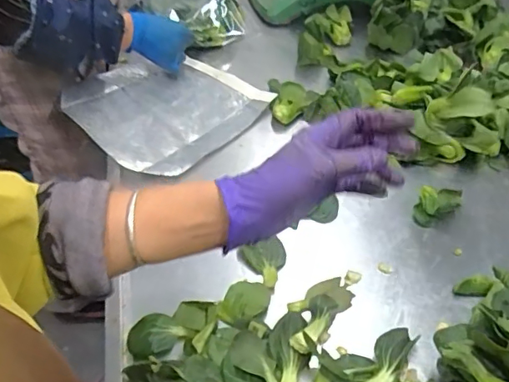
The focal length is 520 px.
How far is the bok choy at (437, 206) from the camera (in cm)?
78.0
